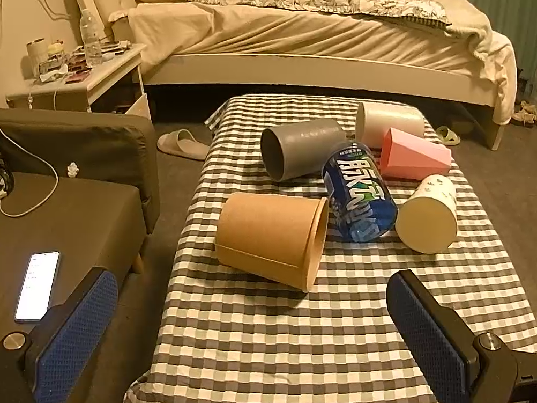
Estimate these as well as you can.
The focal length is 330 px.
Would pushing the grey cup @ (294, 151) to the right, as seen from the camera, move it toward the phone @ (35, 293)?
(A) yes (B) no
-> (B) no
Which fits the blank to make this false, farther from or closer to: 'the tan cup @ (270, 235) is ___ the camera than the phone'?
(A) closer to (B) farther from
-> (B) farther from
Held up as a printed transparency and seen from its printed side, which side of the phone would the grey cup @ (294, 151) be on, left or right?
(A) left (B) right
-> (B) right
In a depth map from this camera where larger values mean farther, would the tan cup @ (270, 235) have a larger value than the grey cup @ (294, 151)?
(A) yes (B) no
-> (B) no
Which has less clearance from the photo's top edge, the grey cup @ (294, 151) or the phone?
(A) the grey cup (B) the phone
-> (A) the grey cup
